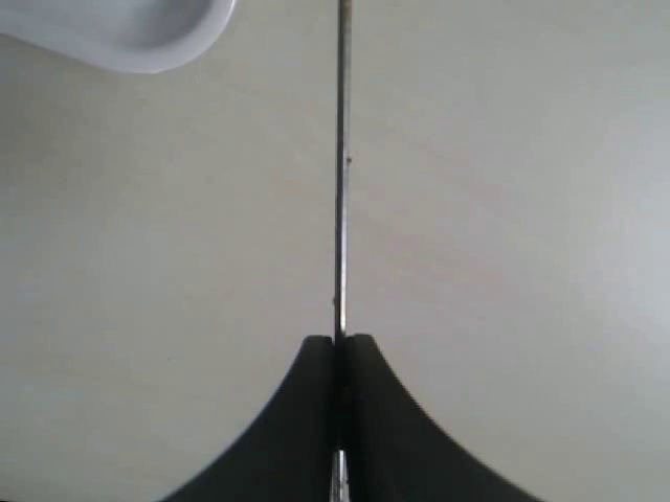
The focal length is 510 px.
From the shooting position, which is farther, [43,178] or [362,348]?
[43,178]

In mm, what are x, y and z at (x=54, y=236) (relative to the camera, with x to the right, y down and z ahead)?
(-97, 2, 182)

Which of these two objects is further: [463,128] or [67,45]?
[463,128]

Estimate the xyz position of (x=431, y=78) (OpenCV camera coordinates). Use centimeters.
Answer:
(3.3, -5.1, 17.3)

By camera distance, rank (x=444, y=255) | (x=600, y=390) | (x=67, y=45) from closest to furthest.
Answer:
(x=67, y=45) → (x=444, y=255) → (x=600, y=390)

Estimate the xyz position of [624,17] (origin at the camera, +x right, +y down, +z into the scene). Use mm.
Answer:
(96, -70, 172)

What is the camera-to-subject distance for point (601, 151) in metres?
0.189

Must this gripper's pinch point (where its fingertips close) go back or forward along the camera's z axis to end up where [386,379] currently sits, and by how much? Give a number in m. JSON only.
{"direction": "back", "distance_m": 0.026}

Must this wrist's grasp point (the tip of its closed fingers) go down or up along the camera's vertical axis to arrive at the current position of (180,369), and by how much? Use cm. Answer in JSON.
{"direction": "down", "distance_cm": 2.2}

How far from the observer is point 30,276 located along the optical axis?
18.7 cm

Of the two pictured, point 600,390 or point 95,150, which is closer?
point 95,150

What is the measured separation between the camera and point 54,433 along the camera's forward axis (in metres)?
0.214

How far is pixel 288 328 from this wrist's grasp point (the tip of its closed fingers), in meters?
0.088

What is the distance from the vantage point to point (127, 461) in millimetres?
223

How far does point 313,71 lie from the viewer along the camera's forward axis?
0.168 meters

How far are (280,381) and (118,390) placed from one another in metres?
0.064

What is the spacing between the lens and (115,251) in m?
0.186

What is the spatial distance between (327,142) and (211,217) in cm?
4.9

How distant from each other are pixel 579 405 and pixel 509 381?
0.039 m

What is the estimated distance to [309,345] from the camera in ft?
0.360

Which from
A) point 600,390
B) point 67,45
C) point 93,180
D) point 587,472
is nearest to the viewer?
point 67,45

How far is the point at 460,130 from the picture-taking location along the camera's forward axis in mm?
181

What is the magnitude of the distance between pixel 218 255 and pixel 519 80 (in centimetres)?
12.3

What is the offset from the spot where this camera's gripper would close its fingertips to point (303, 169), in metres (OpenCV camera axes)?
(-0.012, -0.055, 0.061)

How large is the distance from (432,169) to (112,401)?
157 mm

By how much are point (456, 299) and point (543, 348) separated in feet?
0.159

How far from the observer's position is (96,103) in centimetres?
16.6
